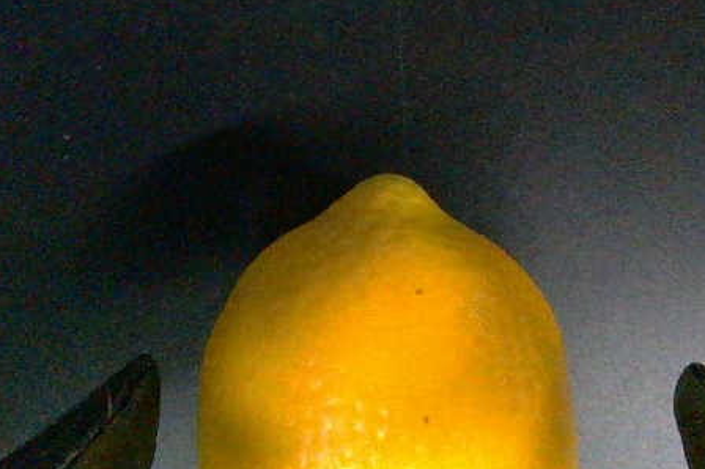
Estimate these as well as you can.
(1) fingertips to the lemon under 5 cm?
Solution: Yep
